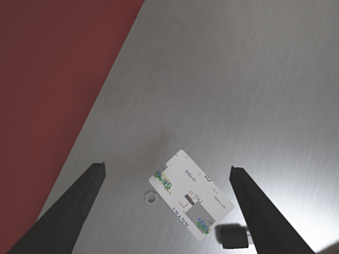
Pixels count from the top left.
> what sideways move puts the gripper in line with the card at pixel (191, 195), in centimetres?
Probably 2.5 centimetres right.
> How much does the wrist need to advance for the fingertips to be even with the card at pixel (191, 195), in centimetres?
8.4 centimetres along the approach axis.
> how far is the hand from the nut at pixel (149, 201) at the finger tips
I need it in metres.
The nut at pixel (149, 201) is 0.131 metres away.
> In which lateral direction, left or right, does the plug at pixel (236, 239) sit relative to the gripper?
I'm going with right.
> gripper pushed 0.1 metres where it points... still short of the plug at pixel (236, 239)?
No
